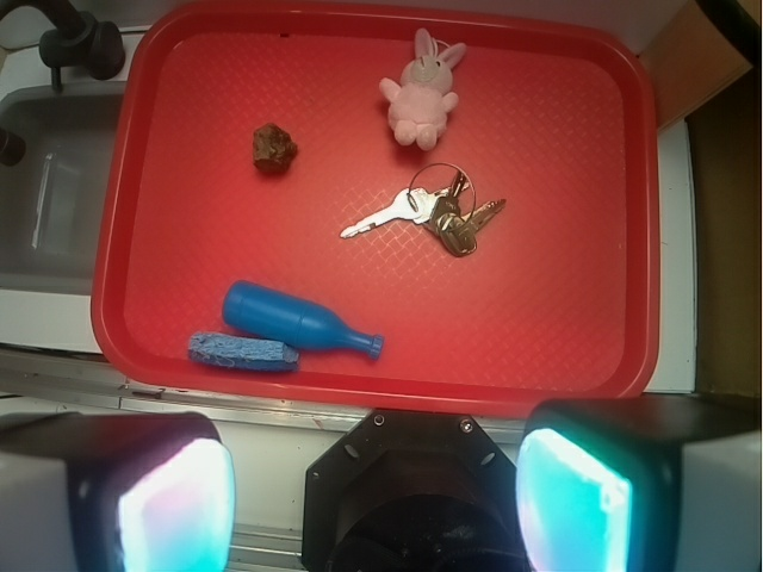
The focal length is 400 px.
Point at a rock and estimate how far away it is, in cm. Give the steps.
Position in the image: (274, 148)
Edge pixels: (275, 124), (275, 175)
Size in pixels = 175 - 124 = 51 px
Real size ≈ 3.8 cm
Distance from the camera = focal length × real size / size in pixels = 400 × 3.8 / 51 = 29.8 cm
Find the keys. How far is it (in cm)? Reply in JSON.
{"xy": [440, 212], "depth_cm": 29.4}
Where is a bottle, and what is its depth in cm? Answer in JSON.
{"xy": [298, 321], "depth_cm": 26.8}
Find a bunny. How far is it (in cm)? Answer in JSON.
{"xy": [421, 99], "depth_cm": 27.7}
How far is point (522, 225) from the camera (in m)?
0.296
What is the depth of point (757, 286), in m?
0.241
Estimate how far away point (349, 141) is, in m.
0.306
